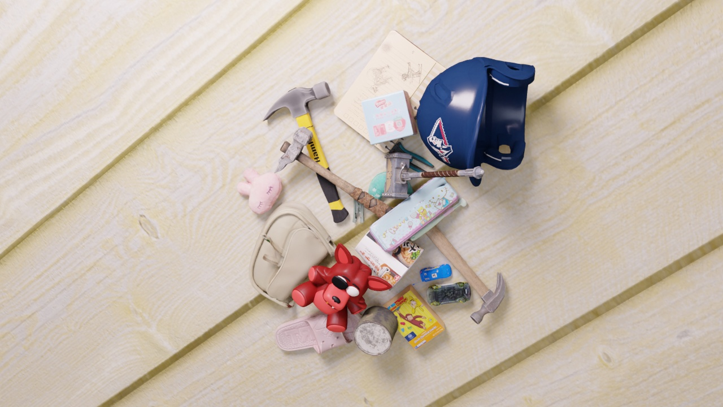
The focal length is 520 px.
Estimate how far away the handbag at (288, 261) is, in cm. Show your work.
Edge pixels: (315, 216), (257, 290)
True size across the view ≈ 22.0 cm
Apparent size = √((315 - 257)² + (290 - 216)²) = 94 px
Distance from the camera = focal length · true size / apparent size = 520 · 22.0 / 94 = 121.7 cm
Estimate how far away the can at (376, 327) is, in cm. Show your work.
Edge pixels: (385, 307), (365, 353)
True size across the view ≈ 11.7 cm
Apparent size = √((385 - 365)² + (353 - 307)²) = 50 px
Distance from the camera = focal length · true size / apparent size = 520 · 11.7 / 50 = 121.7 cm
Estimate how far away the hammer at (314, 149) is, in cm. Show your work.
Edge pixels: (316, 84), (336, 223)
True size across the view ≈ 32.4 cm
Apparent size = √((336 - 316)² + (223 - 84)²) = 140 px
Distance from the camera = focal length · true size / apparent size = 520 · 32.4 / 140 = 120.3 cm
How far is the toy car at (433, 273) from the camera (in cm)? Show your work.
Edge pixels: (419, 276), (451, 270)
True size across the view ≈ 7.6 cm
Apparent size = √((451 - 419)² + (276 - 270)²) = 33 px
Distance from the camera = focal length · true size / apparent size = 520 · 7.6 / 33 = 119.8 cm
